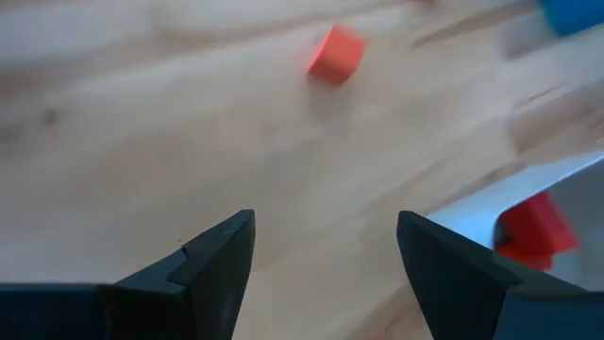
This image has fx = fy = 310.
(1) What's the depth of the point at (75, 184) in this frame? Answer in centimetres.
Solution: 18.8 centimetres, roughly.
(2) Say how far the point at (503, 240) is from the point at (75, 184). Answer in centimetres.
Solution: About 34.2 centimetres.
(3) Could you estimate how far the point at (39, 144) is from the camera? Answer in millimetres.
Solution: 185 millimetres, roughly.
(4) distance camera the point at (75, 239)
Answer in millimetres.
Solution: Somewhere near 185 millimetres.
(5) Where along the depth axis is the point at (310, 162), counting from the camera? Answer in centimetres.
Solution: It's about 23.7 centimetres away.
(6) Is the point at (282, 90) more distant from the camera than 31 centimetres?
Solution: no
